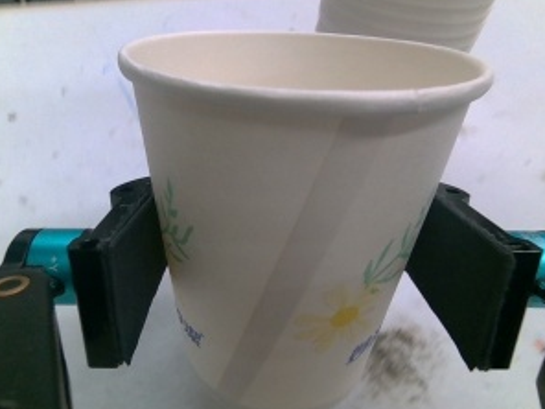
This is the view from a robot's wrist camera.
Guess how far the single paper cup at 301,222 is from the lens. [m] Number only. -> 0.065
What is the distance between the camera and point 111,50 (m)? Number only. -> 0.263
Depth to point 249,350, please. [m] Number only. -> 0.084
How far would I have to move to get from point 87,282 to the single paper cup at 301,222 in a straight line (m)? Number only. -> 0.039
